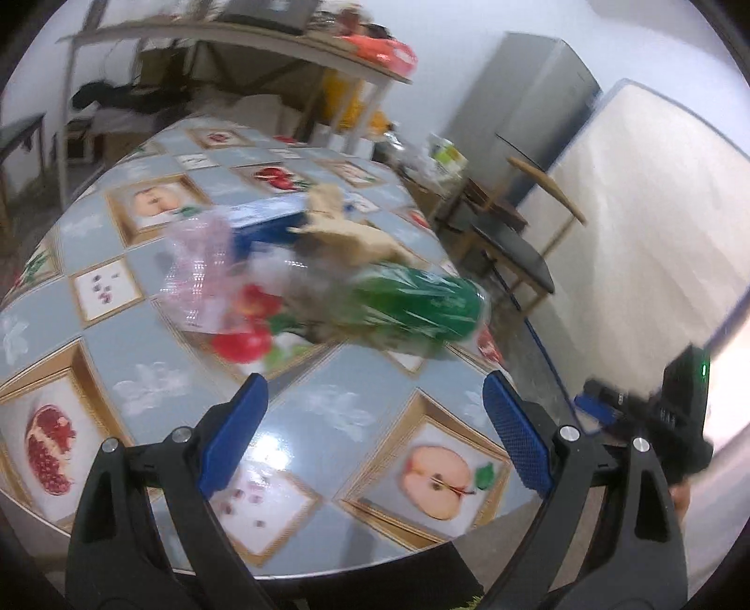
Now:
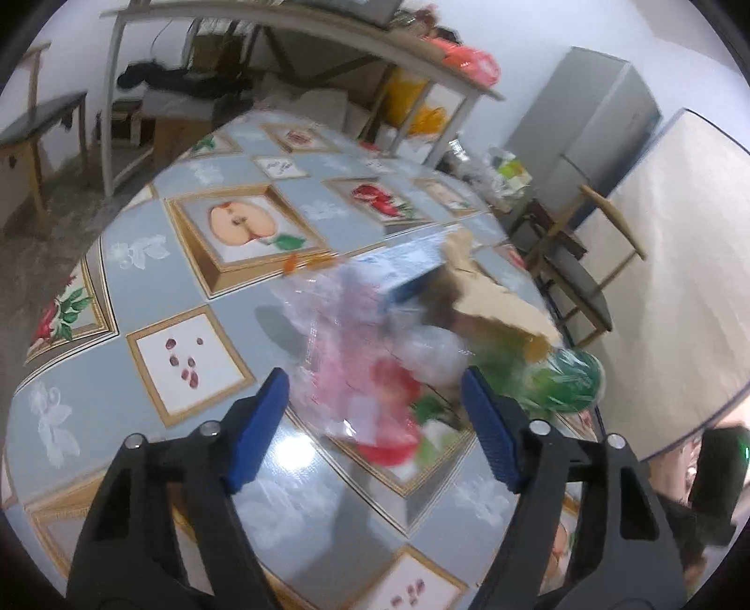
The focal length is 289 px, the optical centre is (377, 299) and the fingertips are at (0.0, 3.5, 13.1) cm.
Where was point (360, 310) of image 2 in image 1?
[216, 240]
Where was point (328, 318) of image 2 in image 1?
[193, 245]
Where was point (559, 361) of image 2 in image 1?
[414, 277]
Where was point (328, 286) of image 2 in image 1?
[196, 225]
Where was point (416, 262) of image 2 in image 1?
[277, 209]
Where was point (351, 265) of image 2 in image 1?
[219, 212]
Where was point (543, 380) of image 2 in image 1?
[389, 291]
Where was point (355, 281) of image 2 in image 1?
[216, 220]
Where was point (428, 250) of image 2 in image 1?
[293, 202]
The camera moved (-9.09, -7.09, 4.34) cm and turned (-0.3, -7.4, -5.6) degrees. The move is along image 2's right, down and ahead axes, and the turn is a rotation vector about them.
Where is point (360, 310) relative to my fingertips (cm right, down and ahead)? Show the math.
Same point in image 1: (216, 240)
Lens distortion: too large to triangulate
Depth ≈ 18.5 cm
Right of the camera = (x - centre x) * depth / focal length = (360 - 377) * 18.5 / 289 = -1.1 cm
Down from the camera = (y - centre y) * depth / focal length = (310 - 299) * 18.5 / 289 = 0.7 cm
Offset = (right, down, depth) - fingertips = (-1.1, 0.7, 18.5) - (0.0, 3.5, 13.1) = (-1.1, -2.8, 5.4) cm
If I closed now, would that point be between the fingertips? no
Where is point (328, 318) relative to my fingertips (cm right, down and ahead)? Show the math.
Same point in image 1: (193, 245)
Lens distortion: too large to triangulate
Depth ≈ 17.6 cm
Right of the camera = (x - centre x) * depth / focal length = (328 - 377) * 17.6 / 289 = -3.0 cm
Down from the camera = (y - centre y) * depth / focal length = (318 - 299) * 17.6 / 289 = 1.2 cm
Offset = (right, down, depth) - fingertips = (-3.0, 1.2, 17.6) - (0.0, 3.5, 13.1) = (-3.0, -2.3, 4.5) cm
If I closed now, would that point be between the fingertips? no
